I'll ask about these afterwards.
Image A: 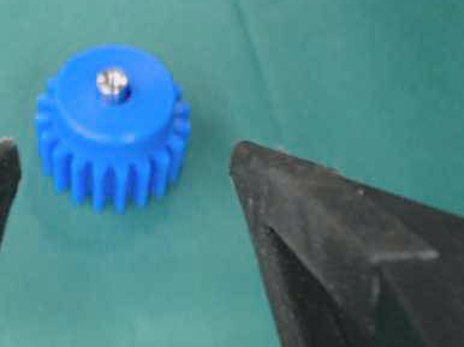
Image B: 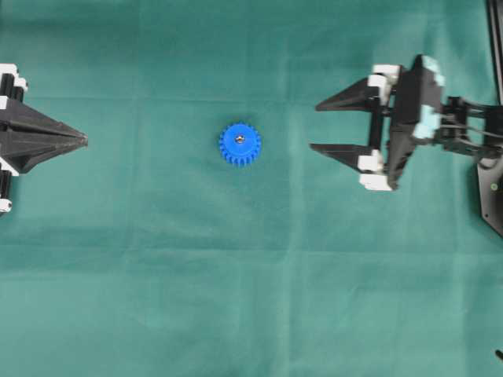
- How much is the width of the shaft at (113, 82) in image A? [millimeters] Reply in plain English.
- Maybe 13 millimetres.
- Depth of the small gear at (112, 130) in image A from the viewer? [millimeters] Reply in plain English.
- Depth: 301 millimetres.
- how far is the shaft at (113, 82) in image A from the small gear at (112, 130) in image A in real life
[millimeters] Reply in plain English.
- Just about 19 millimetres.
